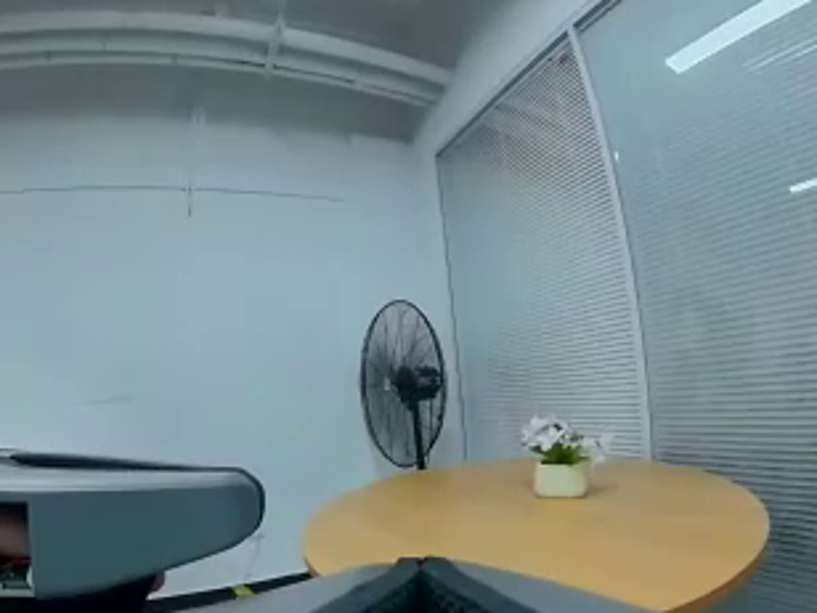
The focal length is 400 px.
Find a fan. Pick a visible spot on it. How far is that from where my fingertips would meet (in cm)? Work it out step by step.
Where the fingertips would meet: at (395, 549), depth ≈ 10.7 cm
Fan: at (404, 383), depth ≈ 186.8 cm
Forward = object depth - fingertip depth = 186.8 - 10.7 = 176.1 cm
Right of the fingertips ≈ -6.8 cm
Down from the fingertips ≈ 5.1 cm
Straight-line distance = √(forward² + right² + down²) = √(176.1² + (-6.8)² + 5.1²) = 176.3 cm
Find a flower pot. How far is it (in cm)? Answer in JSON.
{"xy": [553, 481], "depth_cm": 86.7}
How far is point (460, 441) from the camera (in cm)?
217.4
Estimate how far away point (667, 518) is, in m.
0.648
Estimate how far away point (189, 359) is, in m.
1.778
